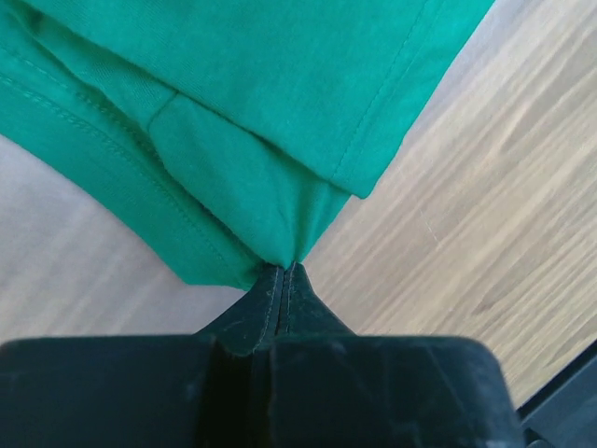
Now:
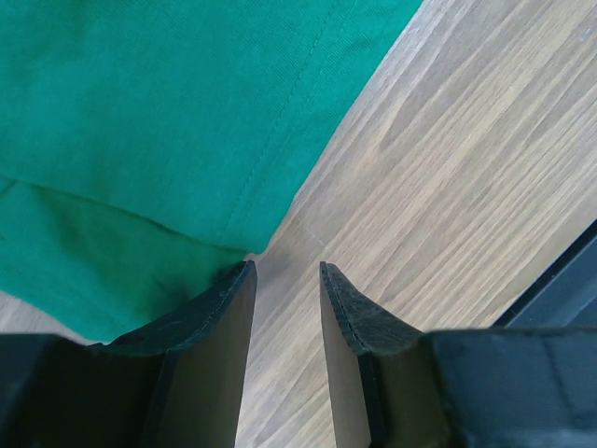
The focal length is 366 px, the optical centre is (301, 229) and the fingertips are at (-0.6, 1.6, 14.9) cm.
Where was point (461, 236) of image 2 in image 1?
[562, 249]
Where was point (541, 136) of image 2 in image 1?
out of view
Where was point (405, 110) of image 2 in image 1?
[528, 115]
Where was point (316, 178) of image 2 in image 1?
[441, 173]
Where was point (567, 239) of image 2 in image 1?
out of view
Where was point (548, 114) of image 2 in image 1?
out of view
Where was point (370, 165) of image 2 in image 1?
[491, 165]
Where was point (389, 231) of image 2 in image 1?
[497, 235]
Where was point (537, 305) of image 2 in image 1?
out of view
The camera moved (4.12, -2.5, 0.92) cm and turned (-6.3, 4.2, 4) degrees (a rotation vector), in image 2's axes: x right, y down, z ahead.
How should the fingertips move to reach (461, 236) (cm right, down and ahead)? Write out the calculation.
Same point in image 1: (562, 249)
Lens distortion: small
Corrected for the turn = (562, 249) rotated by (6.3, -4.2, -4) degrees = (523, 192)
Disparity in x = 523 − 461 = 62 px
Pixels from centre = 523 − 301 = 222 px
Depth = (focal length × move right − pixels from centre × move ahead) ÷ disparity = (366 × 4.12 − 222 × 0.92) ÷ 62 = (1507.92 − 204.24) ÷ 62 = 1303.68 ÷ 62 = 21.0 cm
Right of the camera = (x − centre x) × depth ÷ focal length = (461 − 301) × 21.0 ÷ 366 = 9.2 cm
Down from the camera = (y − centre y) × depth ÷ focal length = (236 − 229) × 21.0 ÷ 366 = 0.4 cm
From the fingertips = (right, down, depth) − fingertips = (9.2, 0.4, 21.0) − (-0.6, 1.6, 14.9) = (9.8, -1.2, 6.1) cm
Between the fingers? no
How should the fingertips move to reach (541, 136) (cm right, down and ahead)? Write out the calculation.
Same point in image 1: out of view, so can't triangulate
Depth by eye ≈ 18.7 cm
Right of the camera = (x − centre x) × depth ÷ focal length = (541 − 301) × 18.7 ÷ 366 = 12.3 cm
Down from the camera = (y − centre y) × depth ÷ focal length = (136 − 229) × 18.7 ÷ 366 = -4.8 cm
From the fingertips = (right, down, depth) − fingertips = (12.3, -4.8, 18.7) − (-0.6, 1.6, 14.9) = (12.9, -6.4, 3.8) cm
Between the fingers? no
